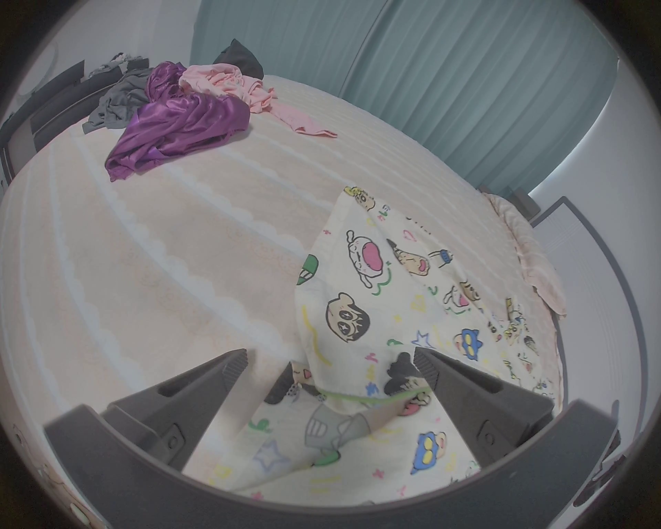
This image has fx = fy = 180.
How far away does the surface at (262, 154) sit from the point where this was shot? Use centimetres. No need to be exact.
It's about 22 cm away.

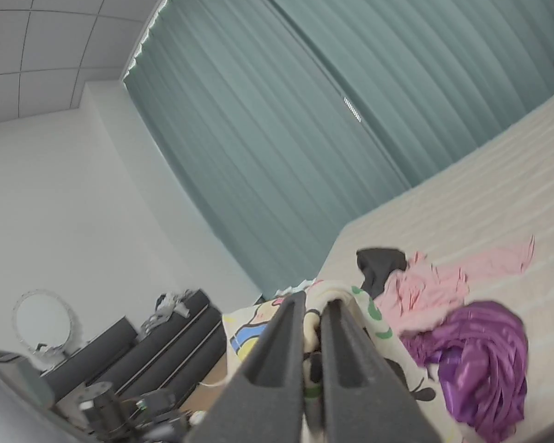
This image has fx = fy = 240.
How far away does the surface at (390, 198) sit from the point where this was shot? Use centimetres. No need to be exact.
It's about 143 cm away.

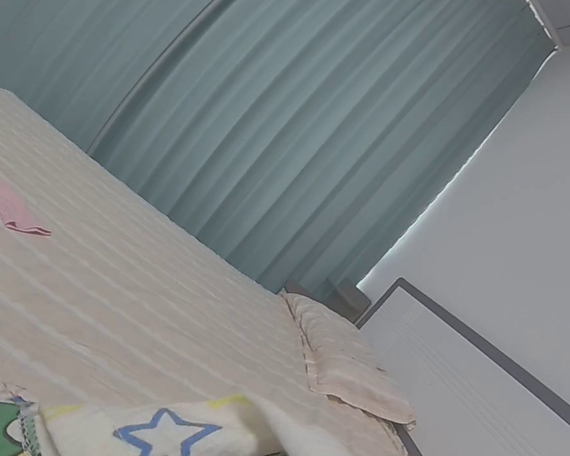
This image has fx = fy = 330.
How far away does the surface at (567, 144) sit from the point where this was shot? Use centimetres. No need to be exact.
It's about 124 cm away.

